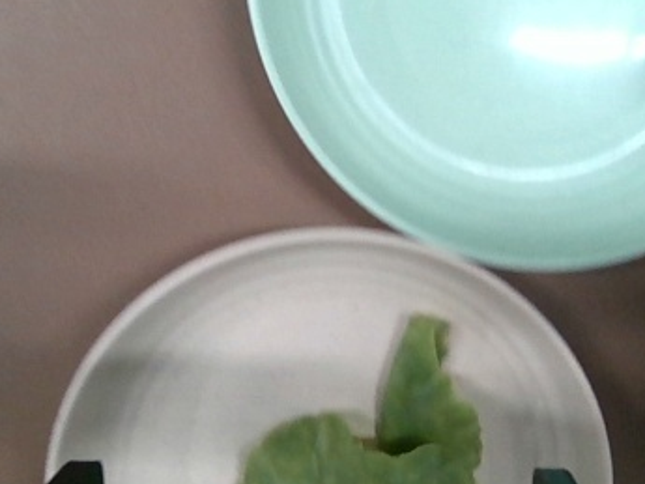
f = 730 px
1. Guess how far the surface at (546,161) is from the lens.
~24.8 centimeters.
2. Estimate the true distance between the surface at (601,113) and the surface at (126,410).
~19.7 centimeters.
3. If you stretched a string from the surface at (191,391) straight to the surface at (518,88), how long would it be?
~15.8 centimeters.
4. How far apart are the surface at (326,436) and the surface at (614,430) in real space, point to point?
~11.1 centimeters.
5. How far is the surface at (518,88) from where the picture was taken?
~24.5 centimeters.
